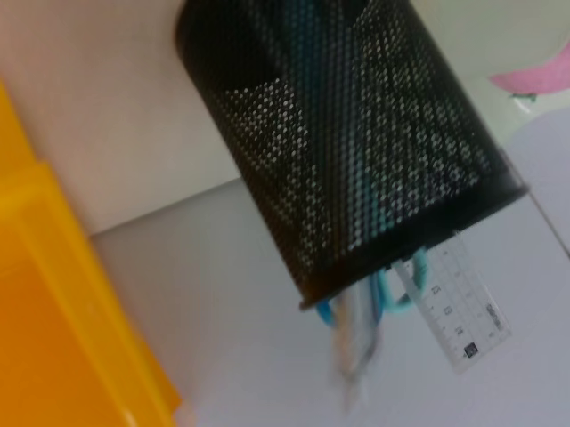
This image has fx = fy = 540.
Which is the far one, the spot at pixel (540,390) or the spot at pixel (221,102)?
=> The spot at pixel (540,390).
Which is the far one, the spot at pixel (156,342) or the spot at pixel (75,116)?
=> The spot at pixel (156,342).
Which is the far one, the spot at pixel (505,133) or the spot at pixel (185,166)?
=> The spot at pixel (505,133).
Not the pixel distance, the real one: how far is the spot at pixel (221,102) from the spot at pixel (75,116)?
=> 6 centimetres.
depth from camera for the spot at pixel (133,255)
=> 34 centimetres.
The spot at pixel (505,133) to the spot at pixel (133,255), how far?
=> 27 centimetres.
